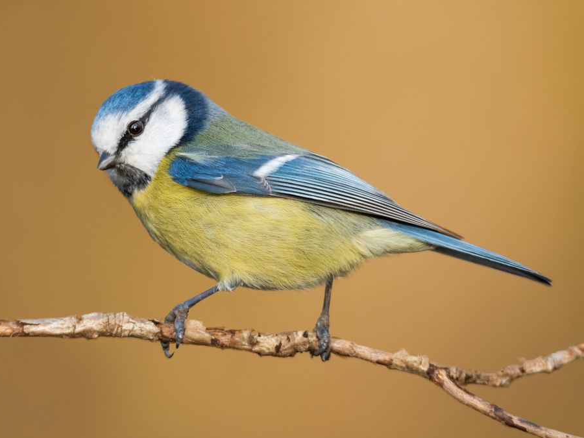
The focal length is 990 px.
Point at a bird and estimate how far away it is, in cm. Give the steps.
Pixel: (253, 201)
Endpoints: (91, 135), (549, 281)
Size in pixels = √((549 − 91)² + (281 − 135)²) = 481 px
Real size ≈ 10.9 cm
Depth = focal length × real size / size in pixels = 990 × 10.9 / 481 = 22.4 cm
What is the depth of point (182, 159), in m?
0.228
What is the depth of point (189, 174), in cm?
22.4
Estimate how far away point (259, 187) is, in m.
0.224
